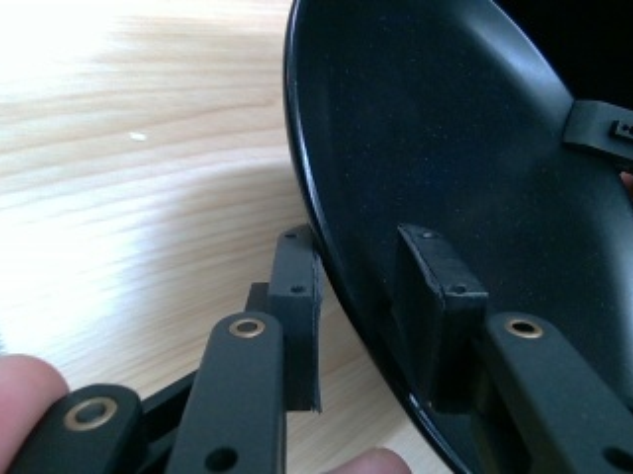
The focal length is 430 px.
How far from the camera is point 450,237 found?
16.5 cm

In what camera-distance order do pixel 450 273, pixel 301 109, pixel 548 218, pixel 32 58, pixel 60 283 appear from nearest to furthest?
pixel 450 273 → pixel 301 109 → pixel 60 283 → pixel 32 58 → pixel 548 218

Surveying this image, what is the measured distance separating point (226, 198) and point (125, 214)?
45mm

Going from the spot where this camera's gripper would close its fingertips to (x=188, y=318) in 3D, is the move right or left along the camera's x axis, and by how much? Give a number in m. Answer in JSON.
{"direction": "left", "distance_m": 0.060}

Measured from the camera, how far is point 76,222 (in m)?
0.16

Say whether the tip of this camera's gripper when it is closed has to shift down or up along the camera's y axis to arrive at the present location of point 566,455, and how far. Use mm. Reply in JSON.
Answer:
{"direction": "down", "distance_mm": 17}

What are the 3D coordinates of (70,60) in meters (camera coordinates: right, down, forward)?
(-0.106, -0.076, 0.185)

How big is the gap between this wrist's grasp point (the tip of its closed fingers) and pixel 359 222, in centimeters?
2.2

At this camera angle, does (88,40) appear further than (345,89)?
Yes

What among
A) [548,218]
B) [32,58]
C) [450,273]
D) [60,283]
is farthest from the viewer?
[548,218]

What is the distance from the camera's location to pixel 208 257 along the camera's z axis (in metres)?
0.18

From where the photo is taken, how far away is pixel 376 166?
0.15 m

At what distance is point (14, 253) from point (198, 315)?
0.07 m

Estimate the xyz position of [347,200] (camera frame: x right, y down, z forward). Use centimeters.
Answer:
(0.9, -1.1, 12.9)

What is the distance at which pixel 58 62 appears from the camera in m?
0.18

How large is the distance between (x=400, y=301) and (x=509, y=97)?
0.514 ft

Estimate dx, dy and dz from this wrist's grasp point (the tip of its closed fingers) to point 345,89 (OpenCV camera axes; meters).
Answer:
(0.000, -0.060, 0.039)

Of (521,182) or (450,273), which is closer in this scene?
(450,273)

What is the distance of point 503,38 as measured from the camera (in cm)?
21.2

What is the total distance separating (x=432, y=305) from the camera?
0.257 ft

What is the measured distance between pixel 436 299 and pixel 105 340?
120mm

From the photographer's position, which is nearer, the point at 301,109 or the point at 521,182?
the point at 301,109

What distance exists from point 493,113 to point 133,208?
16.7 cm

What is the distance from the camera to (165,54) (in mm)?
213

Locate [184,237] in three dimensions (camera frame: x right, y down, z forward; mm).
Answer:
(-54, 0, 178)

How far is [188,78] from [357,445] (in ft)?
0.62

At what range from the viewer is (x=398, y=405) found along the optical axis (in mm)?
198
